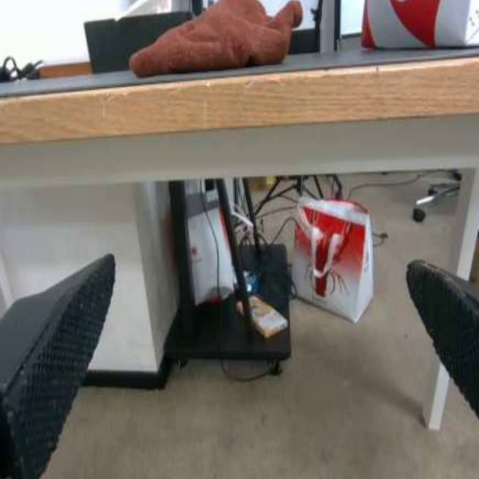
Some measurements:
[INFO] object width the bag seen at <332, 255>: 30.7 centimeters
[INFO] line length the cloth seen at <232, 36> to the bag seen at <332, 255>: 116.3 centimeters
